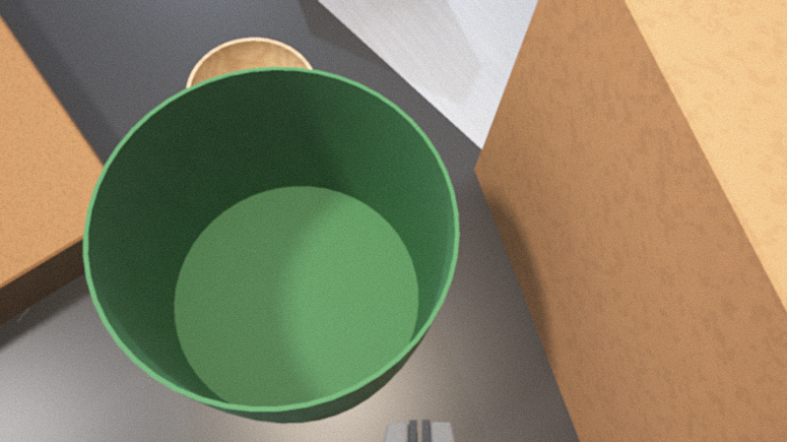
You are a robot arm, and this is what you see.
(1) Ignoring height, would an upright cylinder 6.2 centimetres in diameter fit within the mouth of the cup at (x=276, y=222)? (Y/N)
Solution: Y.
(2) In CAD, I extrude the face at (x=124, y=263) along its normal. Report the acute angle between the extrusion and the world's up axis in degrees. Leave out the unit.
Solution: 88
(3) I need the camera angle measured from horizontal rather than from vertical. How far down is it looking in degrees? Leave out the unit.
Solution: 68
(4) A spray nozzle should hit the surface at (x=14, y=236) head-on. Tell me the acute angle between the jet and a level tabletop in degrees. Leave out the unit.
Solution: 90
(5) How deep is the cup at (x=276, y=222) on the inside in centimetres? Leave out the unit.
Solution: 7.3
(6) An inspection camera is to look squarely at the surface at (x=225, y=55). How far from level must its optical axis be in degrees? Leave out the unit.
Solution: 10
